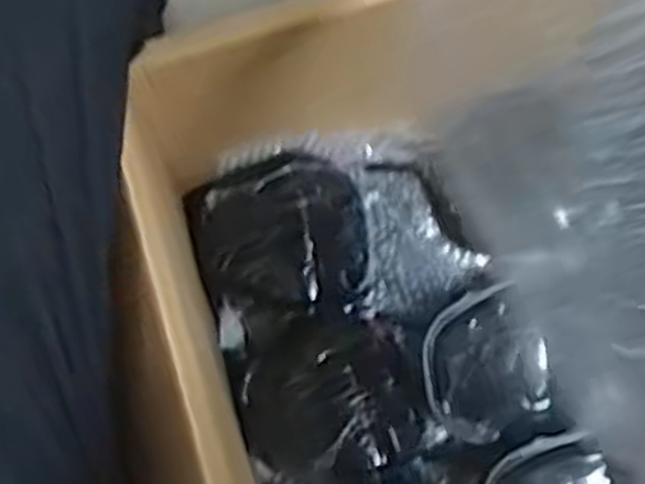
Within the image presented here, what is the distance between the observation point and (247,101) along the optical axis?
707 millimetres

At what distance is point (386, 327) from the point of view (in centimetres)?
71.1

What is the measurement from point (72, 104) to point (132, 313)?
0.124 meters

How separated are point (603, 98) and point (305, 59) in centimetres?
22.3

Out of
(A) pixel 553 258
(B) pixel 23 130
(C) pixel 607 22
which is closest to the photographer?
(B) pixel 23 130

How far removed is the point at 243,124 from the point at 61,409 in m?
0.279

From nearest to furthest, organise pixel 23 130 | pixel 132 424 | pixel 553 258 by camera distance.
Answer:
pixel 23 130 < pixel 132 424 < pixel 553 258

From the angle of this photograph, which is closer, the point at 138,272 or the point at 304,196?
the point at 138,272

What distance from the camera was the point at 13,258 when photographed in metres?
0.506

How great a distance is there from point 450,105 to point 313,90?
10.6 cm

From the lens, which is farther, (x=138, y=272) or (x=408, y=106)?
(x=408, y=106)

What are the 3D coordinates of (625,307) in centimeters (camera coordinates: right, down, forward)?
(23.6, 5.1, 71.1)

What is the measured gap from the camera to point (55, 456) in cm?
54.2

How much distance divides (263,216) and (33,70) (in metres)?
0.257

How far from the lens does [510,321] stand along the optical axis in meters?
0.672

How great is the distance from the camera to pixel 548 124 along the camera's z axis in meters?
0.702

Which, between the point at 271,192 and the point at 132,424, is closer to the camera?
the point at 132,424

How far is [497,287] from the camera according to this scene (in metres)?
0.670

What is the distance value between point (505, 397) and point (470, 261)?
119mm

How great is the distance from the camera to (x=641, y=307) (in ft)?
2.310

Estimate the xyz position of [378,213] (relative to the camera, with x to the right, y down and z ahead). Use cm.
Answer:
(4.5, -2.2, 73.3)

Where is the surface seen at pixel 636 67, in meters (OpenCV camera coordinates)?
(0.225, -0.125, 0.663)

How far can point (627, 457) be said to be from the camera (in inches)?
27.77
